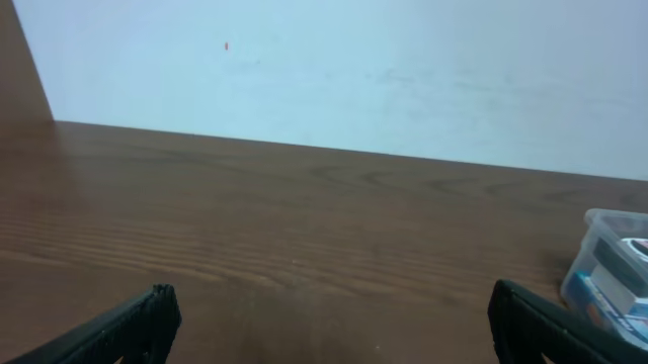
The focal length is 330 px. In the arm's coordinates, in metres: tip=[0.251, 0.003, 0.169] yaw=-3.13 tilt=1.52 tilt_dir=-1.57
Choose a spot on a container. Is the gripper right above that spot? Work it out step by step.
Container: at (603, 289)
Spot straight below the gripper: below the picture
Offset right in the picture ≈ 0.271 m
Offset up in the picture ≈ 0.147 m
Picture right, in the arm's axes = (cos(yaw), sin(yaw)) = (cos(-3.13), sin(-3.13)) = (-1.000, -0.012)
Picture up, in the arm's axes = (-sin(yaw), cos(yaw)) = (0.012, -1.000)
Move = offset right × picture right + offset up × picture up = 0.271 × (-1.000, -0.012) + 0.147 × (0.012, -1.000) = (-0.269, -0.150) m
Goal = tip + move = (0.251, 0.003) + (-0.269, -0.150) = (-0.018, -0.147) m
Length of the move = √((-0.269)² + (-0.150)²) = 0.308 m
Lined up (within 0.02 m)? 0.308 ≥ 0.02, so no
